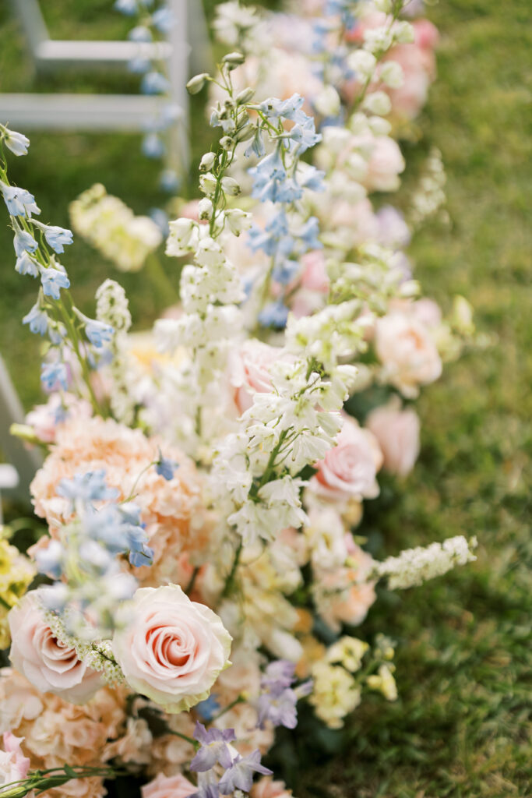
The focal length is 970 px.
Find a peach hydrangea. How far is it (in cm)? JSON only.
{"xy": [129, 476], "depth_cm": 69.6}
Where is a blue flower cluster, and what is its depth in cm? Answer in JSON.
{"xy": [284, 195], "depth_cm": 66.1}
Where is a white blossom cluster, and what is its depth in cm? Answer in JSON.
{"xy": [118, 347], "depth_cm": 75.7}
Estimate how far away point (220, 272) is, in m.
0.652
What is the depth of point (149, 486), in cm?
69.9
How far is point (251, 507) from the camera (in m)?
0.651
